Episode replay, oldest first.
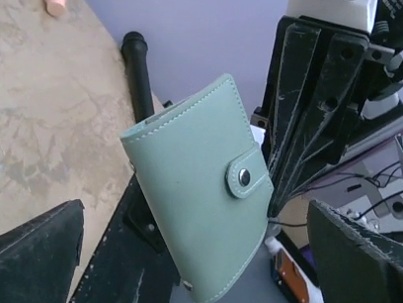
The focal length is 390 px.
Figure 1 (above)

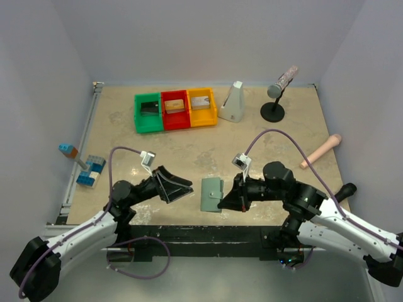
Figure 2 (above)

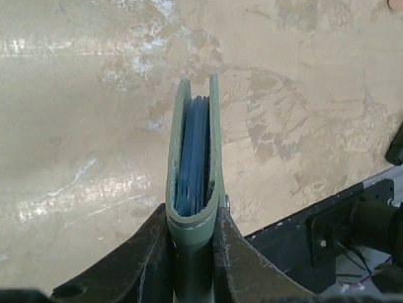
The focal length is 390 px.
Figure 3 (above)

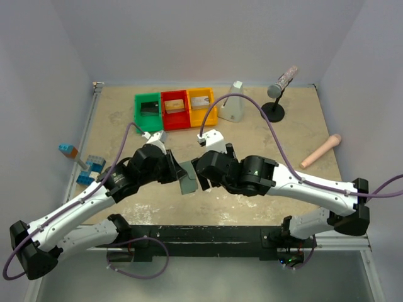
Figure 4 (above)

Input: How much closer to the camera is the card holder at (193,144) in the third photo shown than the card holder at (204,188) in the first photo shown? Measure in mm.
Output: 72mm
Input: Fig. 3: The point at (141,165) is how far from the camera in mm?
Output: 335mm
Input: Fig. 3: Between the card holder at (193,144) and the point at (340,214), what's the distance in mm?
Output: 433mm
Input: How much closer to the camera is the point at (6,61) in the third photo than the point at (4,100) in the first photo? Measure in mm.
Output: 133mm
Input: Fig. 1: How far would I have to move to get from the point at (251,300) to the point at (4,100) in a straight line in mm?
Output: 490mm
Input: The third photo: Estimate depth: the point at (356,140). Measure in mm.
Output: 528mm
